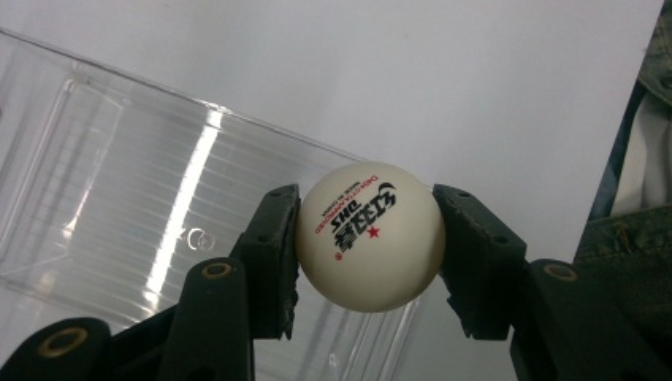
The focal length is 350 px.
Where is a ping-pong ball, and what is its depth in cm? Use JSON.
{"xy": [370, 237], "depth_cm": 7.0}
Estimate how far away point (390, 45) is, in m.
0.248
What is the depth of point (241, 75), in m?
0.244
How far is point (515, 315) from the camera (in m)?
0.064
